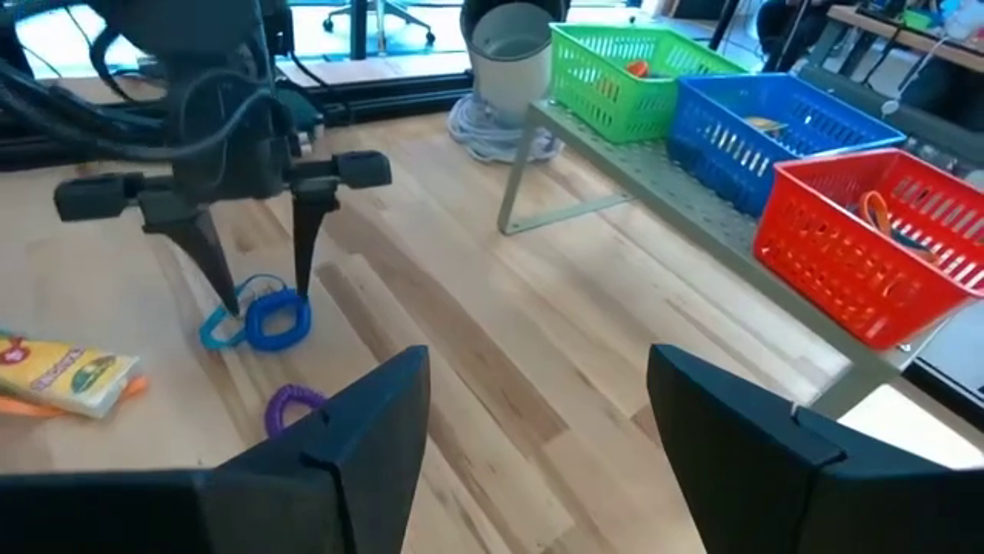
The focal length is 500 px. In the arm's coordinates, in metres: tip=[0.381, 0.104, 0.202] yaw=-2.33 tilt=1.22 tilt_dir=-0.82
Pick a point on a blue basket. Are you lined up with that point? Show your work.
Blue basket: pixel (723, 151)
Going straight down, the gripper lands: below the image
Error right in the image: about 0.153 m
Error up in the image: about 0.249 m
Image right, in the arm's axes = (cos(yaw), sin(yaw)) = (cos(-2.33), sin(-2.33)) = (-0.688, -0.725)
Image up, in the arm's axes = (-sin(yaw), cos(yaw)) = (0.725, -0.688)
Move = error right * image right + error up * image up = 0.153 * (-0.688, -0.725) + 0.249 * (0.725, -0.688) = (0.075, -0.282) m
Target = tip + move = (0.381, 0.104) + (0.075, -0.282) = (0.456, -0.178) m
Distance to move = sqrt(0.075^2 + (-0.282)^2) = 0.292 m
Lined up (within 0.02 m)? 0.292 >= 0.02, so no
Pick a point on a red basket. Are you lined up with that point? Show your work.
Red basket: pixel (886, 291)
Going straight down, the gripper lands: below the image
Error right in the image: about 0.192 m
Error up in the image: about 0.110 m
Image right, in the arm's axes = (cos(yaw), sin(yaw)) = (cos(-2.33), sin(-2.33)) = (-0.688, -0.725)
Image up, in the arm's axes = (-sin(yaw), cos(yaw)) = (0.725, -0.688)
Move = error right * image right + error up * image up = 0.192 * (-0.688, -0.725) + 0.110 * (0.725, -0.688) = (-0.052, -0.215) m
Target = tip + move = (0.381, 0.104) + (-0.052, -0.215) = (0.329, -0.111) m
Distance to move = sqrt((-0.052)^2 + (-0.215)^2) = 0.221 m
Lined up (within 0.02 m)? 0.221 >= 0.02, so no
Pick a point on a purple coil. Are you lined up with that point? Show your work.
Purple coil: pixel (292, 393)
Going straight down, the gripper lands: below the image
Error right in the image: about -0.118 m
Error up in the image: about 0.122 m
Image right, in the arm's axes = (cos(yaw), sin(yaw)) = (cos(-2.33), sin(-2.33)) = (-0.688, -0.725)
Image up, in the arm's axes = (-sin(yaw), cos(yaw)) = (0.725, -0.688)
Move = error right * image right + error up * image up = -0.118 * (-0.688, -0.725) + 0.122 * (0.725, -0.688) = (0.170, 0.002) m
Target = tip + move = (0.381, 0.104) + (0.170, 0.002) = (0.551, 0.106) m
Distance to move = sqrt(0.170^2 + 0.002^2) = 0.170 m
Lined up (within 0.02 m)? 0.170 >= 0.02, so no
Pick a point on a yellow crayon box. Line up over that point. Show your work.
Yellow crayon box: pixel (63, 376)
Going straight down, the gripper lands: below the image
Error right in the image: about -0.244 m
Error up in the image: about 0.108 m
Image right, in the arm's axes = (cos(yaw), sin(yaw)) = (cos(-2.33), sin(-2.33)) = (-0.688, -0.725)
Image up, in the arm's axes = (-sin(yaw), cos(yaw)) = (0.725, -0.688)
Move = error right * image right + error up * image up = -0.244 * (-0.688, -0.725) + 0.108 * (0.725, -0.688) = (0.246, 0.103) m
Target = tip + move = (0.381, 0.104) + (0.246, 0.103) = (0.627, 0.207) m
Distance to move = sqrt(0.246^2 + 0.103^2) = 0.267 m
Already lined up (within 0.02 m)? 0.267 >= 0.02, so no
